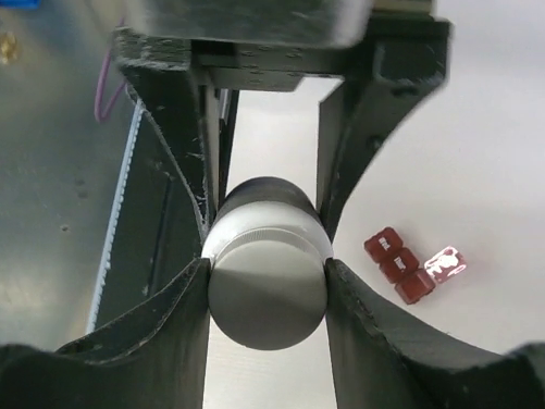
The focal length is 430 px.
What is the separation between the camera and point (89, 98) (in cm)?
62.1

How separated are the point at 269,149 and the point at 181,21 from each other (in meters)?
0.50

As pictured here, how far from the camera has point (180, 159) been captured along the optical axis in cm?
16.7

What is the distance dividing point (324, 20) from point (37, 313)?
0.57m

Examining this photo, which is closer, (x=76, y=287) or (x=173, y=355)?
(x=173, y=355)

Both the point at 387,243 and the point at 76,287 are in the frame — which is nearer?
the point at 387,243

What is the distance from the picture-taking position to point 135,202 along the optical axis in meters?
0.56

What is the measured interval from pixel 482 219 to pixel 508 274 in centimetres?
7.0

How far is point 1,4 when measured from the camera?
2.270 ft

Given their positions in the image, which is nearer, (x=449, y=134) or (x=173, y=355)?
(x=173, y=355)

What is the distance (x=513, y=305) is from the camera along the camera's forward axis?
46.7 centimetres

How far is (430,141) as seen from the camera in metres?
0.54

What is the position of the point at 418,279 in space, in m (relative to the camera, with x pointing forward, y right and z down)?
(0.467, 0.161, 0.083)

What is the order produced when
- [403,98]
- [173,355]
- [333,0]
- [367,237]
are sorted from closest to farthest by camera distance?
[333,0] → [173,355] → [403,98] → [367,237]

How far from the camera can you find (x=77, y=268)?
1.753 ft

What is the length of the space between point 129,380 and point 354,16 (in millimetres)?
66

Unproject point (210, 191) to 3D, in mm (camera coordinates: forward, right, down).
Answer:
(180, -26, -5)

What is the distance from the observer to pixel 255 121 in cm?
58.2

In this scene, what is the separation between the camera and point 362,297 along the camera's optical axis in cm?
10.5

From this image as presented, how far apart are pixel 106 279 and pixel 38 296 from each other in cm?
9.1

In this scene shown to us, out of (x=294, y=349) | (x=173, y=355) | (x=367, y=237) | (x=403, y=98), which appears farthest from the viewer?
(x=367, y=237)

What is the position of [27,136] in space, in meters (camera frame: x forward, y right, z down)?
(0.611, -0.352, -0.098)

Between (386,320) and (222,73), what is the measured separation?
11.6cm
